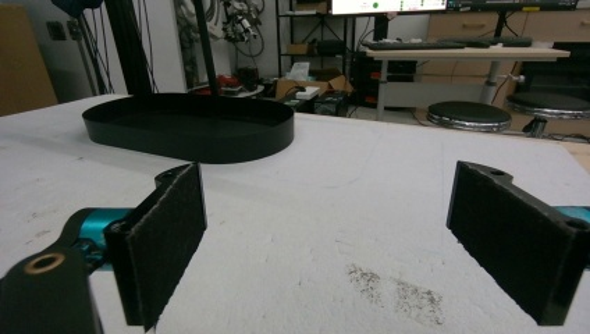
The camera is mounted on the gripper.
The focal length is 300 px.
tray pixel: (188, 137)
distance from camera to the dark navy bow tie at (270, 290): Not in the image
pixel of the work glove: Work glove not visible
